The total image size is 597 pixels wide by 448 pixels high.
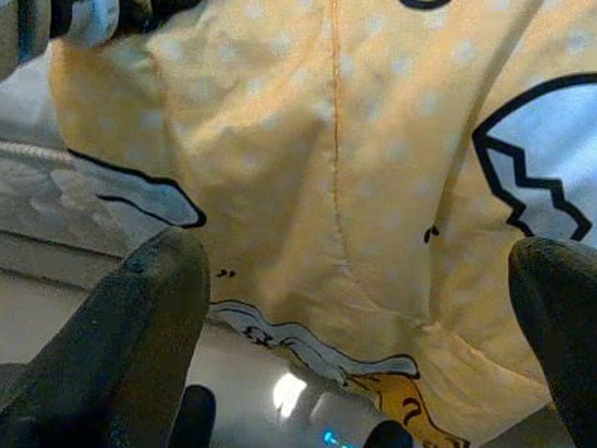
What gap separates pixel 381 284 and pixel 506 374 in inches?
4.39

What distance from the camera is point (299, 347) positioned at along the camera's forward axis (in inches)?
19.60

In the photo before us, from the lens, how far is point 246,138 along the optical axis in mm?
296

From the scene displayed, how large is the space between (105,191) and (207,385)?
50.9 cm

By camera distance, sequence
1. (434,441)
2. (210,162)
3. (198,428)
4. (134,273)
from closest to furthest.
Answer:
(134,273) < (210,162) < (434,441) < (198,428)

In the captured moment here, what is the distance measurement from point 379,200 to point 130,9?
174 millimetres

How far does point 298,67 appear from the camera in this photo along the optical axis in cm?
27.0

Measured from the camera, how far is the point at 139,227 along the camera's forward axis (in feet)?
1.330

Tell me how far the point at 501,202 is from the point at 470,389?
7.54 inches

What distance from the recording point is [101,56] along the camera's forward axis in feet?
0.996

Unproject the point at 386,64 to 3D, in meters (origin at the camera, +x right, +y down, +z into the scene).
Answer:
(0.045, -0.080, 0.252)

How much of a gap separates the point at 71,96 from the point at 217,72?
0.341ft

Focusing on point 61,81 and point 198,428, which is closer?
point 61,81

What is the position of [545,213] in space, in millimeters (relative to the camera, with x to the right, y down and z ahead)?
(124, -5, 249)

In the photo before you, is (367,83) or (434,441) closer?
(367,83)

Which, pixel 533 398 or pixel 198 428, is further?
pixel 198 428

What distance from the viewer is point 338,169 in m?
0.283

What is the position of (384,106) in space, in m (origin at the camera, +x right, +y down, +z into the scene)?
(0.044, -0.060, 0.256)

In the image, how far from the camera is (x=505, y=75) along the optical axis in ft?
0.767

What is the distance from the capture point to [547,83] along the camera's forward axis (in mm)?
228

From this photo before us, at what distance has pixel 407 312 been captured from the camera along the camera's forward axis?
0.346m

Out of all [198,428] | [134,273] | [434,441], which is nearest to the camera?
[134,273]

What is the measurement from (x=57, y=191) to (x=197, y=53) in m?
0.260
